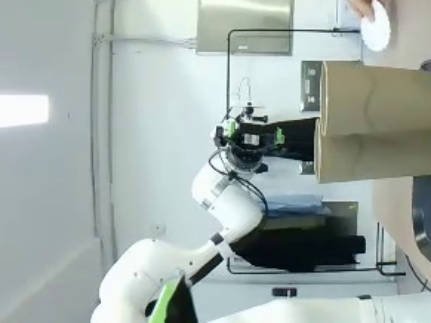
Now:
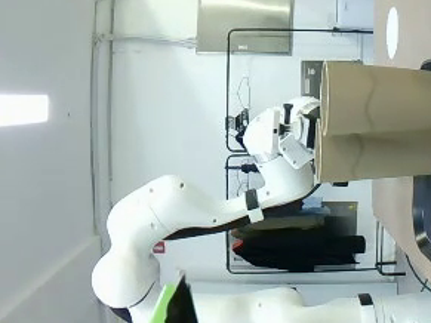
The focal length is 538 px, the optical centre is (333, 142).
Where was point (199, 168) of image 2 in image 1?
[199, 169]
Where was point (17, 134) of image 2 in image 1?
[17, 135]
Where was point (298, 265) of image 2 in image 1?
[299, 266]
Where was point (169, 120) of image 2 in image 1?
[169, 121]
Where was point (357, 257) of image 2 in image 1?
[358, 257]
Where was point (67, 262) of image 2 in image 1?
[67, 263]
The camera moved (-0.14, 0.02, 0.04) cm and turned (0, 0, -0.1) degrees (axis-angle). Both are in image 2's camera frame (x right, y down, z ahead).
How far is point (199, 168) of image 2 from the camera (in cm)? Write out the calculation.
Same point in image 1: (199, 169)
Lens distortion: small
Without the rotation = (199, 169) rotated by (0, 0, 0.1) degrees = (199, 169)
Disparity in y = 169 - 168 = 1 px, too small to triangulate
Estimated depth ≈ 418.7 cm
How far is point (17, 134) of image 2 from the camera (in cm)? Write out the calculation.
Same point in image 1: (17, 135)
Lens distortion: too large to triangulate
Estimated depth ≈ 263.3 cm
